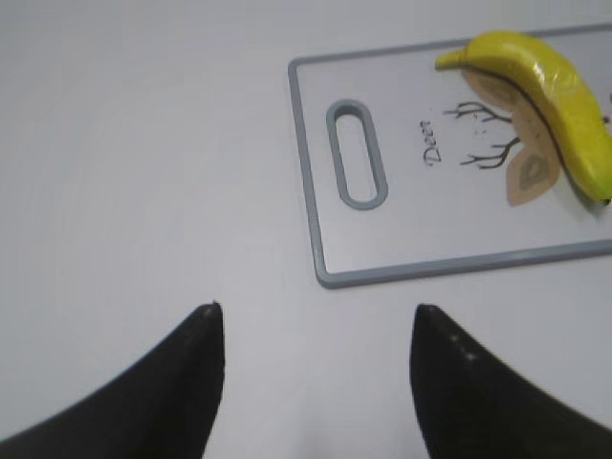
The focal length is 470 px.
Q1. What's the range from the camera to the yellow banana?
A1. Somewhere near 37.2 centimeters.

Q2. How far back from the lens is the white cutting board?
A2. Roughly 37.2 centimeters from the viewpoint.

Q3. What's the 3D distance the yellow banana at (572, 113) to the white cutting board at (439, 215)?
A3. Best guess: 13.1 centimeters.

